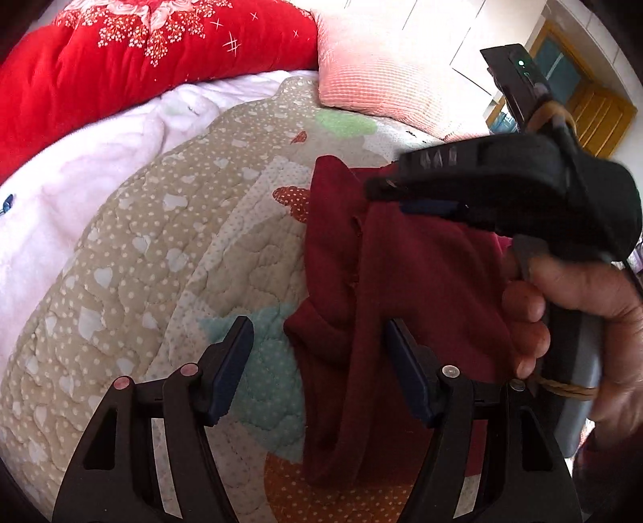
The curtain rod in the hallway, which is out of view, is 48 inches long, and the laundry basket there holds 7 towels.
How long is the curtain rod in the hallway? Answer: The curtain rod in the hallway is 48 inches long.
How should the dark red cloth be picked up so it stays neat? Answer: Grip all of its layers together and lift slowly so it does not come unfolded.
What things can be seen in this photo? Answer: There is a patchwork quilt, a dark red folded cloth, a puffy red bed item, a pink pillow, pale pink bedding, and a hand holding a black gripper device.
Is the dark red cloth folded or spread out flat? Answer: The dark red cloth is folded.
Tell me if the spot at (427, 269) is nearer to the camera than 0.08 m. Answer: no
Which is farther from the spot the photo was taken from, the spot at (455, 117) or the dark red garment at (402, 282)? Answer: the spot at (455, 117)
